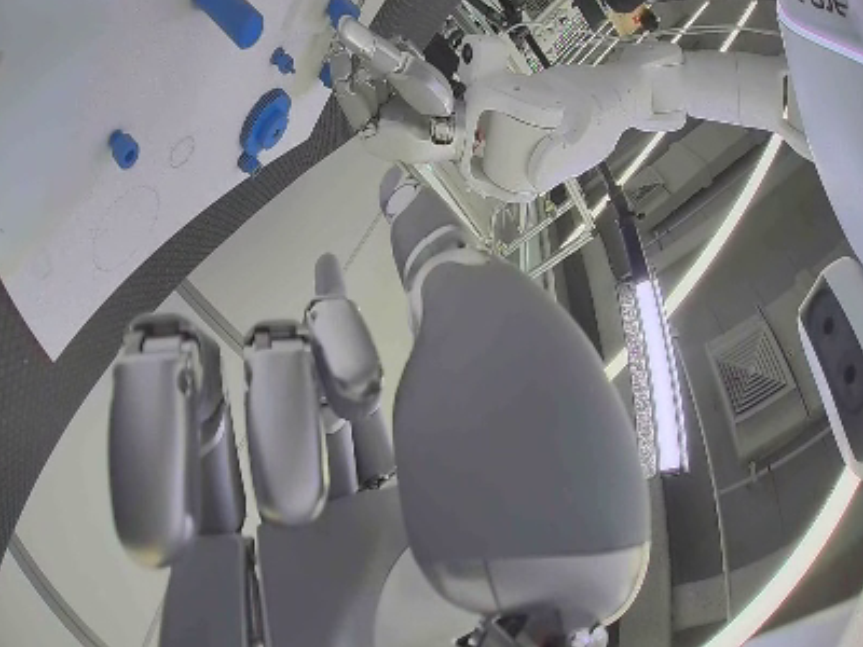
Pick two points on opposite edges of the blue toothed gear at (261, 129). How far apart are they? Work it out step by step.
Actual span ~ 7.8 cm
Edge pixels: (238, 164), (286, 93)
Apparent span = sqrt((286 - 238)**2 + (164 - 93)**2) = 86 px
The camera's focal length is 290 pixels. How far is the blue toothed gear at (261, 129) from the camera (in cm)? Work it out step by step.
Depth = focal length * actual span / apparent span = 290 * 7.8 / 86 = 26.3 cm
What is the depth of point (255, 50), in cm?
16.8
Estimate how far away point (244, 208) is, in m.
0.378
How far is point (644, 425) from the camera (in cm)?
47.4
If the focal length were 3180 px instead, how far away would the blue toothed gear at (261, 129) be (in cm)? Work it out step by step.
Depth = focal length * actual span / apparent span = 3180 * 7.8 / 86 = 288.4 cm
